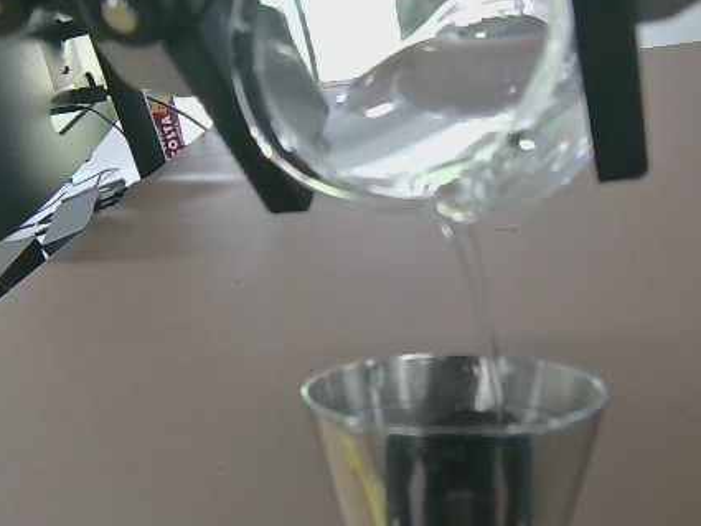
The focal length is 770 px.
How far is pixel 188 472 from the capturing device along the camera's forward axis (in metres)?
0.45

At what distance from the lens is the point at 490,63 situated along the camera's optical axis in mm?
120

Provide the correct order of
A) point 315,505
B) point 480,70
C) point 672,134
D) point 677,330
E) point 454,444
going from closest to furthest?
point 454,444 < point 480,70 < point 315,505 < point 677,330 < point 672,134

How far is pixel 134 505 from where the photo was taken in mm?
436

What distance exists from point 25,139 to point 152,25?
816 millimetres

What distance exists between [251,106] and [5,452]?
45.5cm

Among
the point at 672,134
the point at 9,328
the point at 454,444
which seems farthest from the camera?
the point at 672,134

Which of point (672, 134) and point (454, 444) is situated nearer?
point (454, 444)

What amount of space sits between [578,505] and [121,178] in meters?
1.02

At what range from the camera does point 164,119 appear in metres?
1.10

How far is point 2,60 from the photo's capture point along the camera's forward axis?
826 mm

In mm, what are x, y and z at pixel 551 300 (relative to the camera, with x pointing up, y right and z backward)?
(-27, 142, -537)

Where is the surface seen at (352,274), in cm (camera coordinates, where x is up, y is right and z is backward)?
(-1.0, 0.2, -63.5)

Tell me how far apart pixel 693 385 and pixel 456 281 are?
0.21m

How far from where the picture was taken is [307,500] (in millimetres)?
411

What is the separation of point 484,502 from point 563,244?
529 mm

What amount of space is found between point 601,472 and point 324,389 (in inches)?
11.77

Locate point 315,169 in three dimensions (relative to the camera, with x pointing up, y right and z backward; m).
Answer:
(0.016, -0.006, -0.129)

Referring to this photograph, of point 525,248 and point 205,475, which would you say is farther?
point 525,248

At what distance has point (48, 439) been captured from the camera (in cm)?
51.0

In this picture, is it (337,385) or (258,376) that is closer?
(337,385)

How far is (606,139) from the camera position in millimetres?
113

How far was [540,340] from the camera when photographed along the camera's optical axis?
1.630 feet
